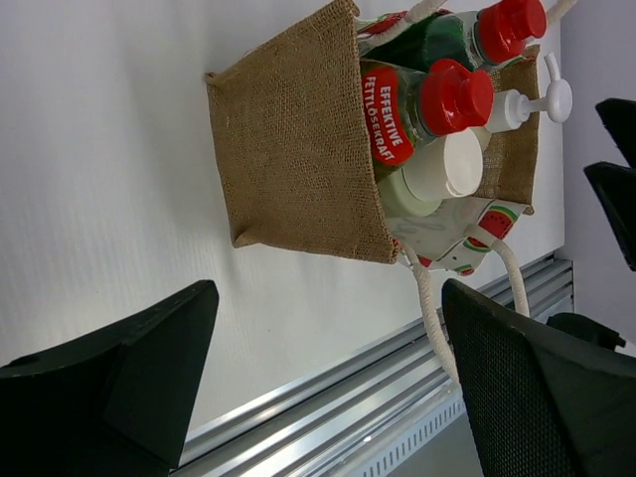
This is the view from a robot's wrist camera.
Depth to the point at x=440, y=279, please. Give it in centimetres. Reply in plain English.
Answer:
In this image, the depth of the point at x=440, y=279 is roughly 50.8 centimetres.
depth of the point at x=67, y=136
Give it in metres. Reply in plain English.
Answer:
The point at x=67, y=136 appears at a camera distance of 0.247 metres.
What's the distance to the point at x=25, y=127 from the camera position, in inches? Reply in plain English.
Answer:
In camera coordinates, the point at x=25, y=127 has a depth of 9.2 inches.
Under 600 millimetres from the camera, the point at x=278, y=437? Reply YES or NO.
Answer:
YES.
